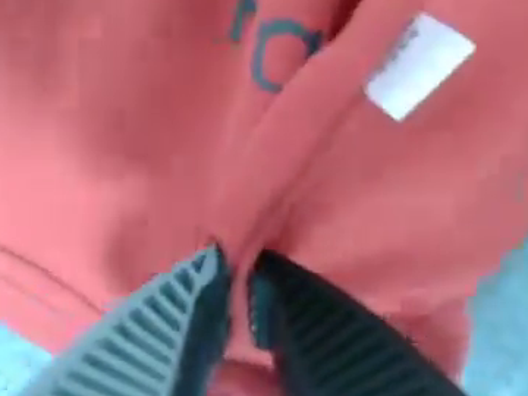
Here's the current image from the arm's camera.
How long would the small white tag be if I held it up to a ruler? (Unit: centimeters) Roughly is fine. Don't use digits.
Two centimetres.
